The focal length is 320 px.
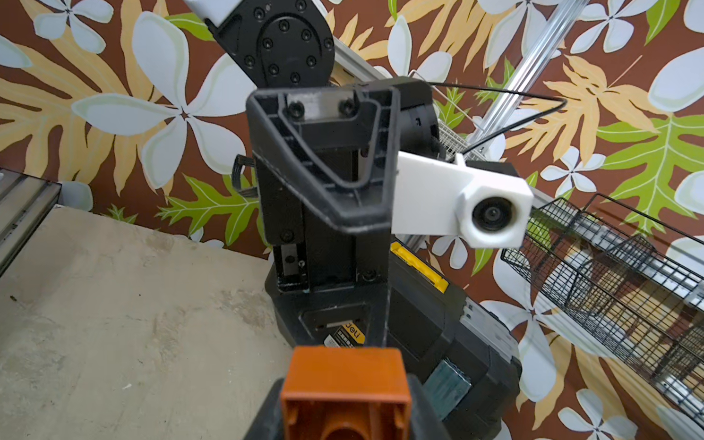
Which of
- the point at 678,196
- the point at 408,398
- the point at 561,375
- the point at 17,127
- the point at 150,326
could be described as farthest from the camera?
the point at 561,375

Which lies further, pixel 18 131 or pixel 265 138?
pixel 18 131

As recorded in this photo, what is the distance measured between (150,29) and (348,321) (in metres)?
0.501

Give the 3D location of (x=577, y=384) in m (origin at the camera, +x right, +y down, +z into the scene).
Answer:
(0.364, 0.248, 0.533)

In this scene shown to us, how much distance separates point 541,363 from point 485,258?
212mm

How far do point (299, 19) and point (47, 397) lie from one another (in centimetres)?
37.3

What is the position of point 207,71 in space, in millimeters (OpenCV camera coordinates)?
(-232, -223, 499)

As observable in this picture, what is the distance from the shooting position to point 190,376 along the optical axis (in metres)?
0.374

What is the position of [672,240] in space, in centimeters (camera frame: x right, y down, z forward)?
(47.0, 2.7, 48.6)

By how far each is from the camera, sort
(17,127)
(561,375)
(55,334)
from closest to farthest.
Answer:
(55,334) < (17,127) < (561,375)

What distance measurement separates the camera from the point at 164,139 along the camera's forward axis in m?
0.524

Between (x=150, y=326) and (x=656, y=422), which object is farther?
(x=656, y=422)

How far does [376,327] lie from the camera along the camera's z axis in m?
0.156

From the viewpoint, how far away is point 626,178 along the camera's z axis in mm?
550

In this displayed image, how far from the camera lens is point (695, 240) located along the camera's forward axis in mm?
447

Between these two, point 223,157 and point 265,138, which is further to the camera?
point 223,157

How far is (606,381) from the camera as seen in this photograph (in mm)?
507

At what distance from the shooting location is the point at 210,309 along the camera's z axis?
18.58 inches

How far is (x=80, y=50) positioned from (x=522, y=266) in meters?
0.776

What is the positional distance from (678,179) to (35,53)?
0.938 metres

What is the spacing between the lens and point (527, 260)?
0.620 meters

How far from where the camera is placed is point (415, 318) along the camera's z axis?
462mm

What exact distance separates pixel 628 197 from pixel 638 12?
0.336 metres
